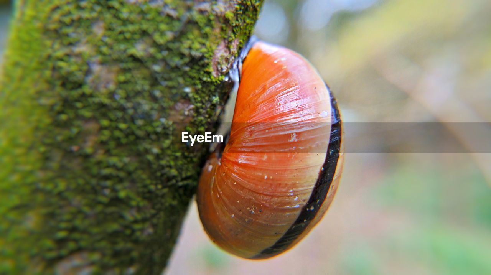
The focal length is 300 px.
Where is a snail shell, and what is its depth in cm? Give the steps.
Pixel: (273, 157)
Edge pixels: (248, 257), (298, 54)
Apparent span = √((298 − 248)² + (257 − 54)²) = 209 px
Real span ≈ 2.0 cm
Distance from the camera = focal length × real span ÷ apparent span = 300 × 2.0 ÷ 209 = 2.9 cm
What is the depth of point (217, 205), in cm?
2.9
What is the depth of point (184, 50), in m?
0.02
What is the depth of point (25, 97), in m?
0.02
